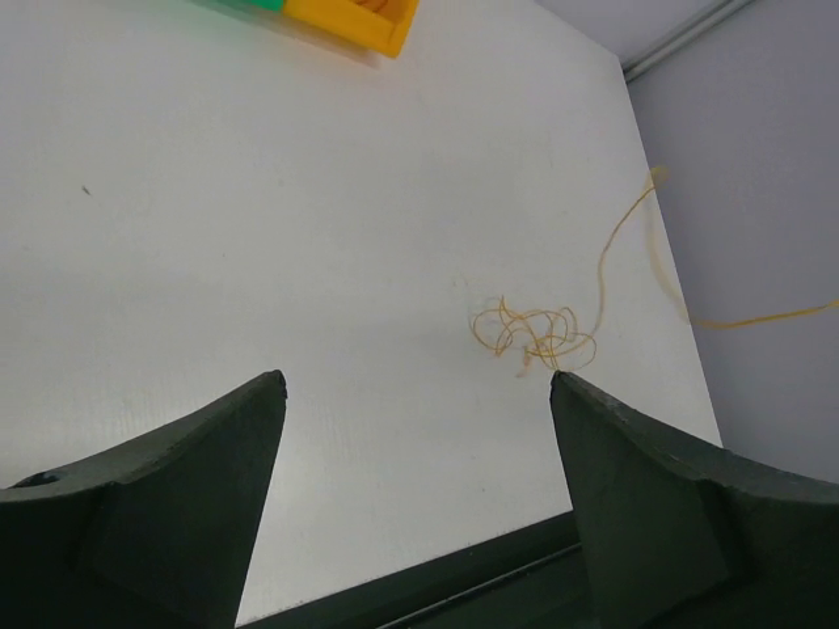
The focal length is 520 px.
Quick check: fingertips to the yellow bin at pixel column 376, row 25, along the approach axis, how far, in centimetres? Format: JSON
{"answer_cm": 42}
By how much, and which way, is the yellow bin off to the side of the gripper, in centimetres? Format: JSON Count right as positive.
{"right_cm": -4}
